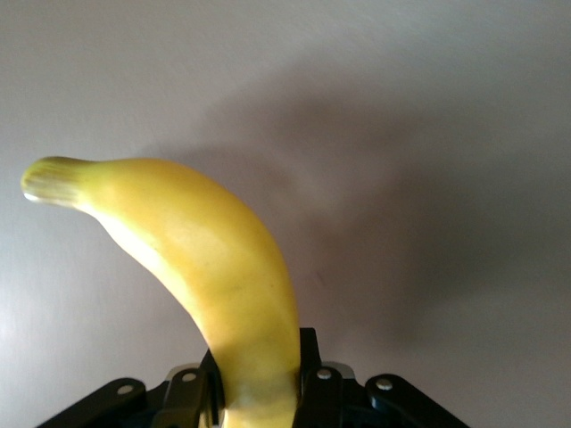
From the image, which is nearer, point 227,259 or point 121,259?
point 227,259

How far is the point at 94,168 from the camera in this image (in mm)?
113

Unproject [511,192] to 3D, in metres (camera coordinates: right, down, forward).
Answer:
(0.093, -0.011, 0.143)

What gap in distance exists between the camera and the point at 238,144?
160 mm

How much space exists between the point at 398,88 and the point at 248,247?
87mm

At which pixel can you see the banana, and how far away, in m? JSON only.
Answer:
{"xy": [195, 268], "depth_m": 0.107}

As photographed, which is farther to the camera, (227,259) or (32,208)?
(32,208)

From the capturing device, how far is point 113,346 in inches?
9.40

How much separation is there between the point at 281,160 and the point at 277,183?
0.011 meters

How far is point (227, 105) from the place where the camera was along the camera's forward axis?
0.504ft

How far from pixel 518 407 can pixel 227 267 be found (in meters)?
0.185

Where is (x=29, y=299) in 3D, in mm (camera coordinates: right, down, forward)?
(-179, 56, 238)

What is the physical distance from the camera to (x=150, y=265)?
0.110 meters

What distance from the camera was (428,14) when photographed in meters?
0.125

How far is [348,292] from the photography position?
0.590ft

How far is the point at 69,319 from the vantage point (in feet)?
0.779
